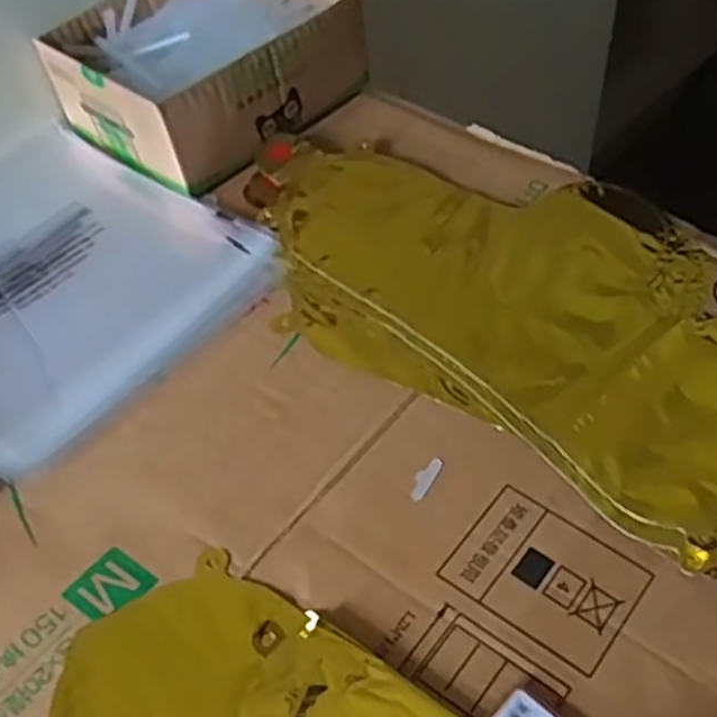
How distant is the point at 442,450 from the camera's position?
1.477 feet

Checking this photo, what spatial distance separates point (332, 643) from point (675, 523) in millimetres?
188

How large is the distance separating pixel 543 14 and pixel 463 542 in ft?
3.785

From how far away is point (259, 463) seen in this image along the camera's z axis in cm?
45.4

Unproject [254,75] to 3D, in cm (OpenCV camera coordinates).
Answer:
(-6.5, -18.4, 59.4)

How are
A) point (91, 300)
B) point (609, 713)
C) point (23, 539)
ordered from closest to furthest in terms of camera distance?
point (609, 713) < point (23, 539) < point (91, 300)

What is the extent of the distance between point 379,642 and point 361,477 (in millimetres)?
92

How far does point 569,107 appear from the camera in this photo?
141.5 cm

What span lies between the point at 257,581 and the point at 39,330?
220 millimetres

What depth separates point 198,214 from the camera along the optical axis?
580 mm

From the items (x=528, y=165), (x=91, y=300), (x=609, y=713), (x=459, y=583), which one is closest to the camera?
(x=609, y=713)

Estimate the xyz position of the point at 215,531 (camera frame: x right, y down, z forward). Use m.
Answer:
(-0.072, 0.089, 0.430)

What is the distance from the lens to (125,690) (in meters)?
0.379

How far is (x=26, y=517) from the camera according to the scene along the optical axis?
0.450 metres

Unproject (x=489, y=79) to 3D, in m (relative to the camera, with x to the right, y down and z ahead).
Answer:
(0.228, -0.469, 1.466)

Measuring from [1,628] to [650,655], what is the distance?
12.18 inches

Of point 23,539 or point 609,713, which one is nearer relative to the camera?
point 609,713

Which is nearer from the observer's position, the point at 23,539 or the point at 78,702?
the point at 78,702

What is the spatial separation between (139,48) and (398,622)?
1.424 ft

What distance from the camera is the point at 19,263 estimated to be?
571 mm

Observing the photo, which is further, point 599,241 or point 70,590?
point 599,241

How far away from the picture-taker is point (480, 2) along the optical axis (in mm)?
1398

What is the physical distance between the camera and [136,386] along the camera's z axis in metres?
0.499
